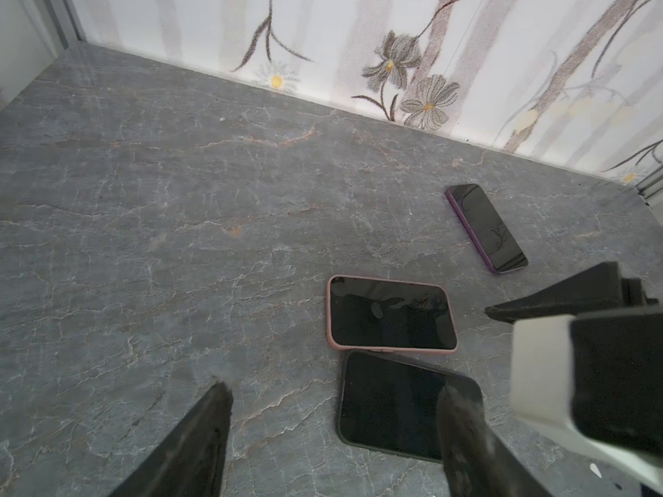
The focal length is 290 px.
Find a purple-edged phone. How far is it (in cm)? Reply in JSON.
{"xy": [504, 257], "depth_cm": 41.9}
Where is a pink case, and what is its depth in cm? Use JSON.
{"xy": [338, 346], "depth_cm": 28.8}
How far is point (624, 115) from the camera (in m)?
0.582
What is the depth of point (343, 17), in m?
0.452
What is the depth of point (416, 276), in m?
0.369
